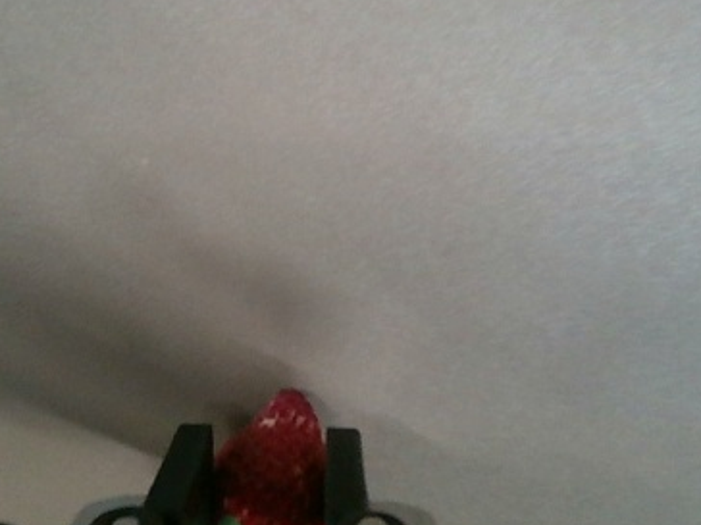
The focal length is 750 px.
90 mm — is the spot at x=232, y=381 closer than that to the camera? Reply YES or NO.
=> NO.
Depth reading at the spot at x=299, y=135, in millimeters? Just the number.
=> 148
how far away is the spot at x=214, y=377 from the camera in this shot
Measure in millimeters. Just the number.
=> 162
How far would I have to move to get from the spot at x=484, y=131 to the spot at x=214, y=377 in a straight line, in millimeters? Just the number.
=> 77
Say the depth of the spot at x=235, y=427. Measure in millimeters. Just the number.
=> 167
Roughly how far is the spot at x=580, y=350 from the spot at x=235, y=427 in the actual scene, in millimeters? Just the number.
=> 78
Depth of the spot at x=561, y=412 from the viewer, in millimeters? Just the number.
=> 173
Please give distance of the spot at x=232, y=381 from the spot at x=561, y=412. Measure in millimeters. Just the number.
=> 74
